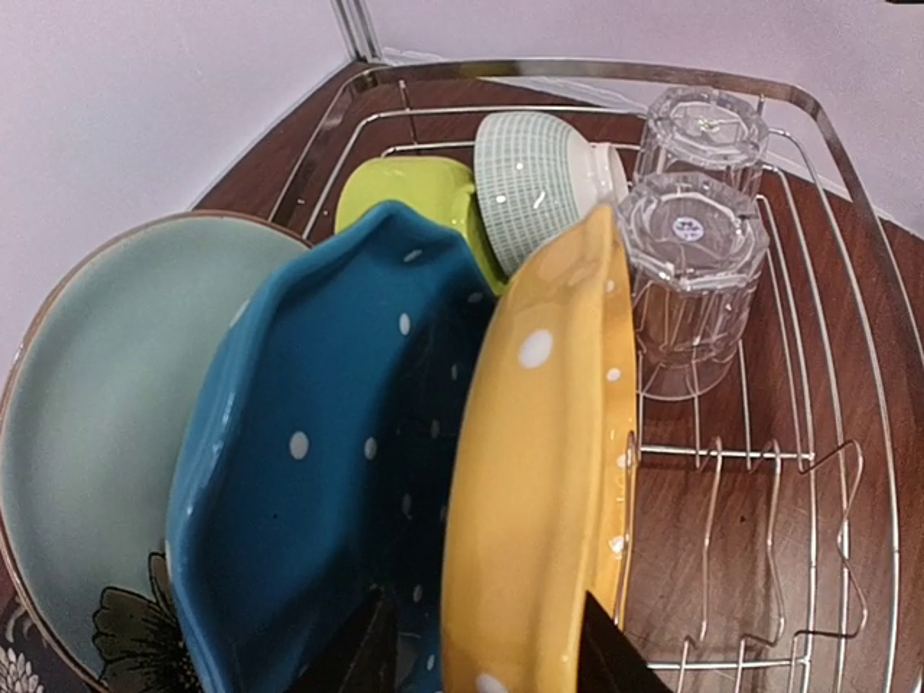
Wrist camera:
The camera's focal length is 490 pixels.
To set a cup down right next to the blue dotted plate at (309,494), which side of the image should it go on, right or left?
Left
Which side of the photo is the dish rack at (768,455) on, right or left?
Right
